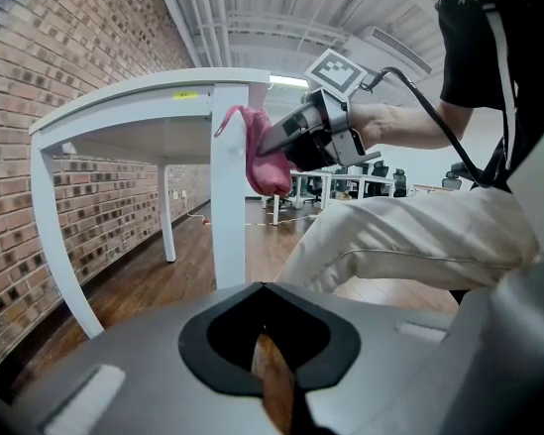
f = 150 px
**So which is further, point 211,250 or point 271,184? Tell me briefly.**
Point 211,250 is deeper.

**What's the distance between the white desk leg at 229,200 and point 170,237? Tell me briefly.**
They're about 0.951 meters apart.

**What's the camera depth reading for the white desk leg at 229,200? Tell me briefly.**
About 0.201 meters from the camera.

**Point 368,178 is how far from point 185,205? Tell me briefly.**
Straight line: 2.629 meters.

